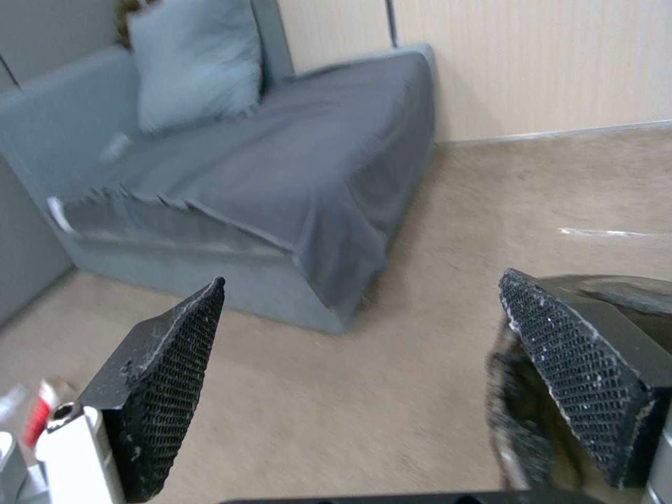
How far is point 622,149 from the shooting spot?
87.8cm

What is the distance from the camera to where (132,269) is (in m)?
1.053

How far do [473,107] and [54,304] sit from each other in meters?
1.510

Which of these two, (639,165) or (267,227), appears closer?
(267,227)

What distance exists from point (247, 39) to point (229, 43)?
5.7cm

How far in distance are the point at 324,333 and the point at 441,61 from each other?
763mm

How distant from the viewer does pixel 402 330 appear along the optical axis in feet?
2.316

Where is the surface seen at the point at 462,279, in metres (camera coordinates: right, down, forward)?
(0.283, 0.038, 0.750)

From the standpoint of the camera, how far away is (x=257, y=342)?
793mm

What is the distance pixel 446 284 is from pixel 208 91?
2.852ft

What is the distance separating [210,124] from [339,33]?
0.495 m

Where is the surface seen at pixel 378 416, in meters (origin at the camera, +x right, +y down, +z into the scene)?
(0.078, 0.210, 0.598)

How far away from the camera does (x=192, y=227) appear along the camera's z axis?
0.762 metres

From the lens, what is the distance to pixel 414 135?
0.856 metres

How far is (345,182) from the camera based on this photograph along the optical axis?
613 millimetres

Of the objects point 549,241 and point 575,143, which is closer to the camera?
point 549,241

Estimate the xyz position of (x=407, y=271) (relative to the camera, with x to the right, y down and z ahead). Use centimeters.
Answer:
(17.7, 2.7, 81.8)

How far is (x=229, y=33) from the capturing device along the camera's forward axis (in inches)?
43.29

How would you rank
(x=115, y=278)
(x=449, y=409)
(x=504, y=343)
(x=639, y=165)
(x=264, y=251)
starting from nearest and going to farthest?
1. (x=504, y=343)
2. (x=449, y=409)
3. (x=264, y=251)
4. (x=639, y=165)
5. (x=115, y=278)

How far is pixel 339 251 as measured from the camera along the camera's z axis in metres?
0.613

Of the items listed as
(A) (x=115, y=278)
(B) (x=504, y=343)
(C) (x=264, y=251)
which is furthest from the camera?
(A) (x=115, y=278)

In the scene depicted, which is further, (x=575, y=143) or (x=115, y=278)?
(x=115, y=278)

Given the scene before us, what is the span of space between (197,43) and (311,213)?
0.826 metres
